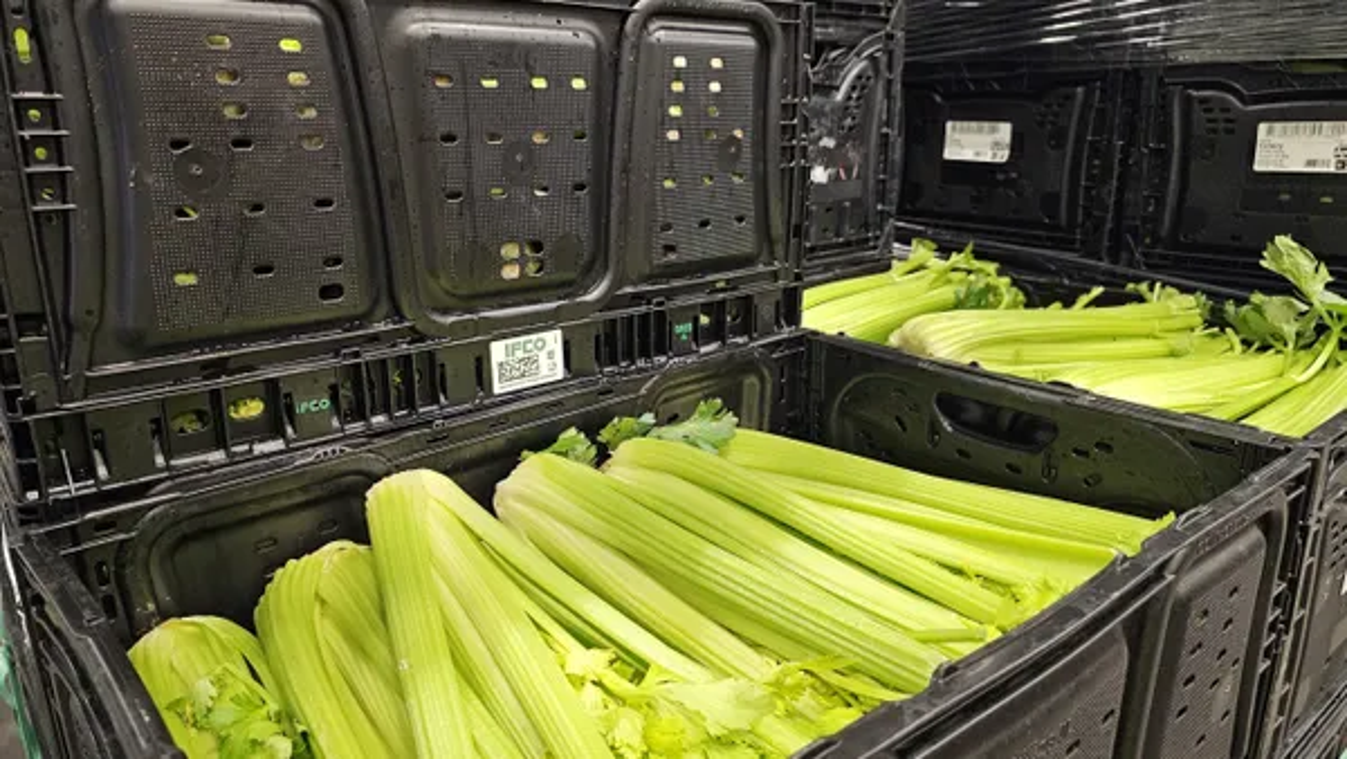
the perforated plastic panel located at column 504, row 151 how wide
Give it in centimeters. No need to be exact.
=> 14 cm
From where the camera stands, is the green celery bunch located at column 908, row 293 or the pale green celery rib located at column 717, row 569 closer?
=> The pale green celery rib
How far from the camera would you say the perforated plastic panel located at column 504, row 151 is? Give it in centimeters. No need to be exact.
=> 85 cm
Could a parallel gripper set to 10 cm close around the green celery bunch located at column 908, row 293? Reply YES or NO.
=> YES
